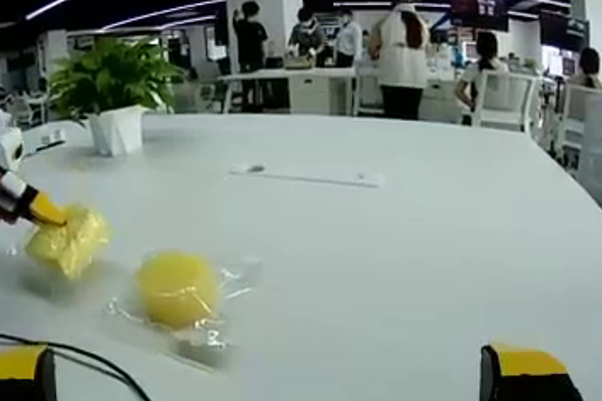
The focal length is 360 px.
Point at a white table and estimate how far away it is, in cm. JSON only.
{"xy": [402, 288], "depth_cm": 35.3}
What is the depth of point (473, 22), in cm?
252.6
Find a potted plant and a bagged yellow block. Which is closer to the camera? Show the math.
Potted plant: pixel (114, 97), depth: about 85.3 cm
Bagged yellow block: pixel (176, 288), depth: about 31.3 cm
Depths: 31.3 < 85.3
Closer to the camera: bagged yellow block
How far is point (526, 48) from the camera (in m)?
4.66
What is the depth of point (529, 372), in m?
0.07
